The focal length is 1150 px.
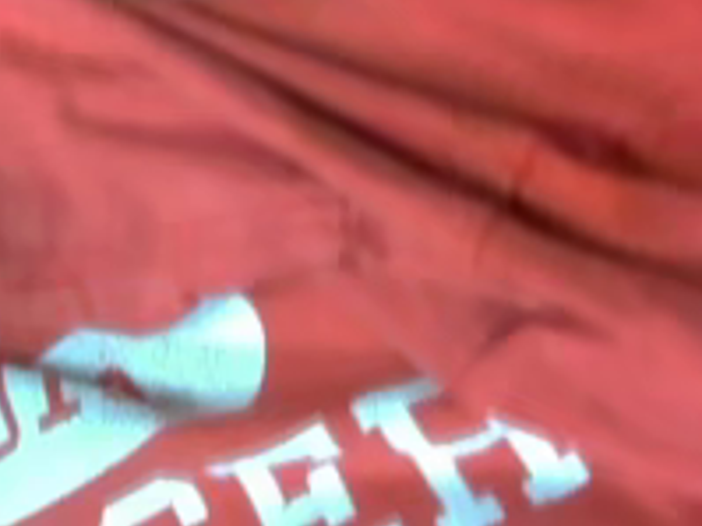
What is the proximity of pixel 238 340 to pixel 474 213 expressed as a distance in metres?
0.074

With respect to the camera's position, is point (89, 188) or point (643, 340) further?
point (89, 188)

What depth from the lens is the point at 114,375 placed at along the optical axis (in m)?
0.296

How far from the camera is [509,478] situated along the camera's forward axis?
271mm

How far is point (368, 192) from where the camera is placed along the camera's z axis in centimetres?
24.8

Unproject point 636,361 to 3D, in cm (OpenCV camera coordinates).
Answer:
(6.1, 2.1, 25.7)

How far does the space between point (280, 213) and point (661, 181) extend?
87mm

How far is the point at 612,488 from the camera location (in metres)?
0.271

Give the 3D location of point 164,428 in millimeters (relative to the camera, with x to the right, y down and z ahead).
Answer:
(-47, 41, 282)

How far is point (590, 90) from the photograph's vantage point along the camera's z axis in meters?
0.264

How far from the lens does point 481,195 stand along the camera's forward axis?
0.259 metres

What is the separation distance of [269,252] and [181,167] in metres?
0.031

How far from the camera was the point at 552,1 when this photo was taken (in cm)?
26.3

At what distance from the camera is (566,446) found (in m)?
0.269

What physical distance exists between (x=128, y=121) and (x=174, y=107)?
1.3 centimetres

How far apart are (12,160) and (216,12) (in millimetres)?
66

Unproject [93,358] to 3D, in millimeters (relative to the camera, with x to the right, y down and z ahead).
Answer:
(-68, 25, 297)

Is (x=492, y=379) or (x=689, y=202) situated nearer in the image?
(x=689, y=202)

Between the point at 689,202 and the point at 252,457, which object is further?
the point at 252,457

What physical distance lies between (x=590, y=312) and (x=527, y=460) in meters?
0.044

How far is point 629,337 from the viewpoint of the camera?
0.821 feet
